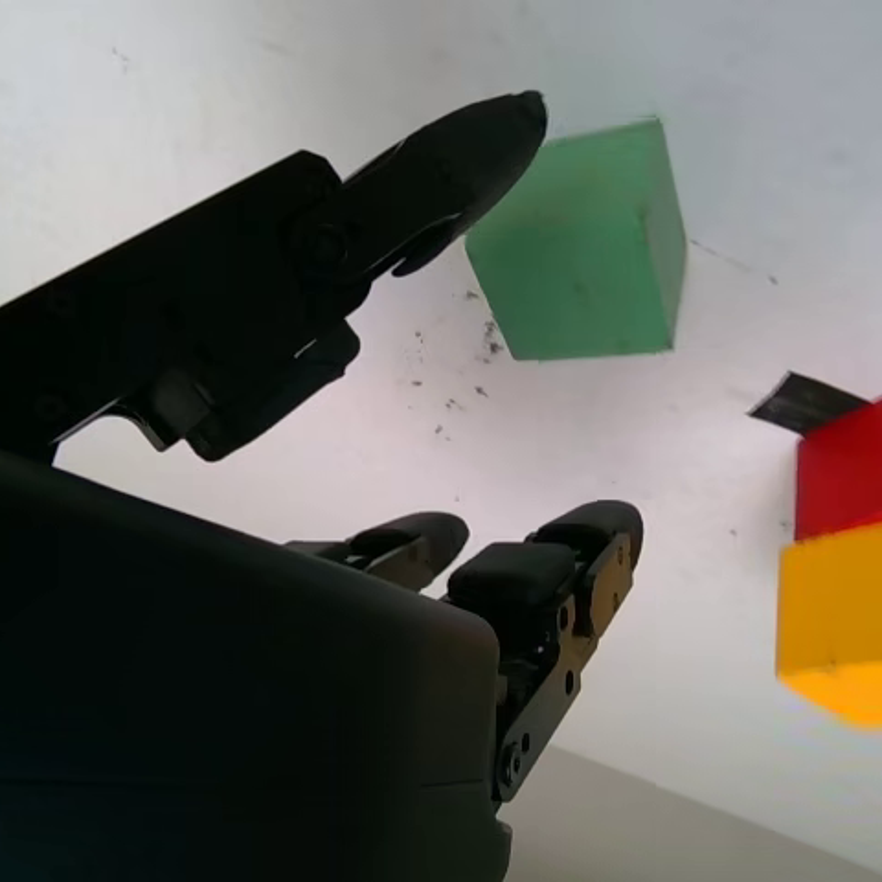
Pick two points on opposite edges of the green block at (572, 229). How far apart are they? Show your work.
Real span: about 6.4 cm
Endpoints: (554, 140), (600, 356)
Apparent span = sqrt((600 - 554)^2 + (356 - 140)^2) = 221 px
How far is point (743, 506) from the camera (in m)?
0.331
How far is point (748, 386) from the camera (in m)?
0.271
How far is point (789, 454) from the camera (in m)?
0.294
